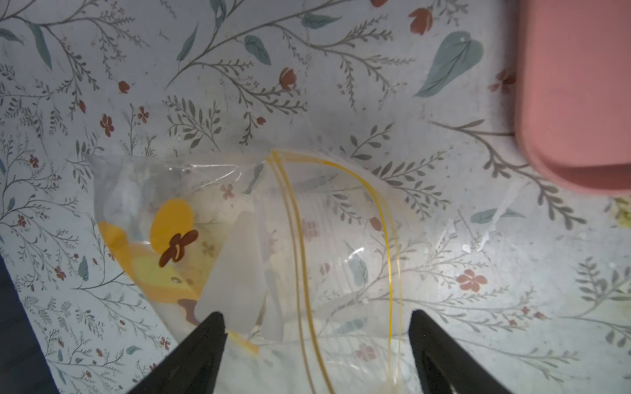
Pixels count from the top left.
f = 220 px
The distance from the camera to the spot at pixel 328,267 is 15.6 centimeters.
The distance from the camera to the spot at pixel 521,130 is 10.5 centimeters.
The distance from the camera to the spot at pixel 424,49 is 11.3 centimeters.
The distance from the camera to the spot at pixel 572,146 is 10.2 centimeters.
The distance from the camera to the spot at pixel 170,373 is 6.4 centimeters.
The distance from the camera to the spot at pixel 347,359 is 16.7 centimeters.
